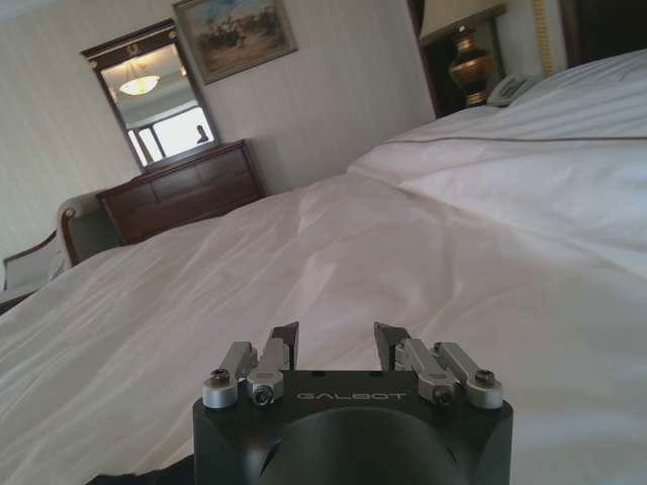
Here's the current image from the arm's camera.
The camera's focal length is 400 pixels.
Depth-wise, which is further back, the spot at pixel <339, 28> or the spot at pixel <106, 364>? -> spot at pixel <339, 28>
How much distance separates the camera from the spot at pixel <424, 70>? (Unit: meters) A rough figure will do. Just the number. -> 3.2
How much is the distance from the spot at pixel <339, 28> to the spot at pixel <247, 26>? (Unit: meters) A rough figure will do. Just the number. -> 0.7
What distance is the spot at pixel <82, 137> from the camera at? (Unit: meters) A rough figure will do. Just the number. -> 3.2
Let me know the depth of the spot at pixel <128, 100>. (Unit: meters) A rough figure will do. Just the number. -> 3.1
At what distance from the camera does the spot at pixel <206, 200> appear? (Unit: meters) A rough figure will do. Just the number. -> 2.9
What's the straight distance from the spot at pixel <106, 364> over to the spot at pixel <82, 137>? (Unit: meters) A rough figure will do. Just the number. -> 3.3
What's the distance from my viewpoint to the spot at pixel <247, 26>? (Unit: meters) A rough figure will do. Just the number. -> 3.1
